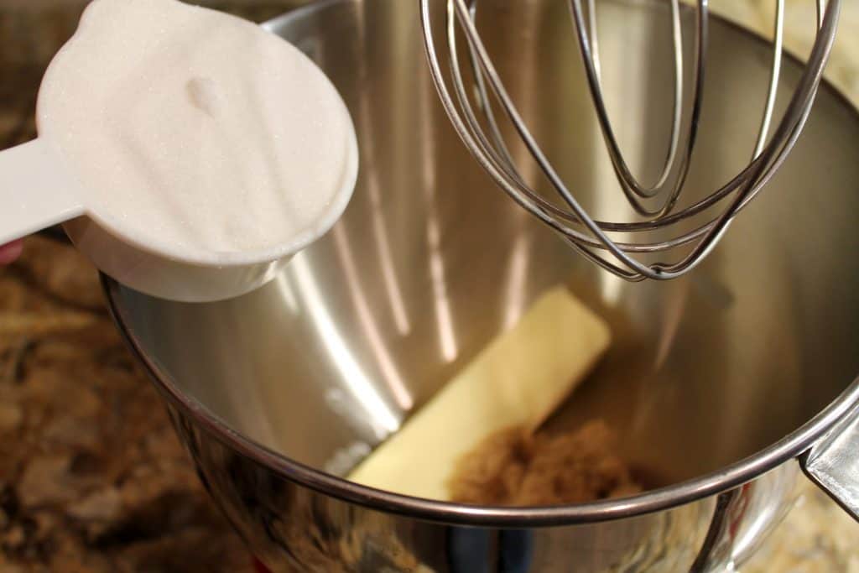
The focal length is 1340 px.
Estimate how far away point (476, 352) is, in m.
0.509
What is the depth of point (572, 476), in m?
0.462
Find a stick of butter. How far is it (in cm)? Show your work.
Location: (492, 395)
Edges: (368, 486), (596, 315)
Apparent size = √((596 - 368)² + (486 - 315)²) = 285 px
Real size ≈ 10.4 cm
Distance from the camera = focal length · real size / apparent size = 1340 · 10.4 / 285 = 48.9 cm
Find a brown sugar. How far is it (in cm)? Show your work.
Location: (543, 468)
Edges: (452, 476), (623, 463)
Apparent size = √((623 - 452)² + (476 - 463)²) = 171 px
Real size ≈ 6.0 cm
Distance from the camera = focal length · real size / apparent size = 1340 · 6.0 / 171 = 47.0 cm
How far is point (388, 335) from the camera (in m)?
0.497
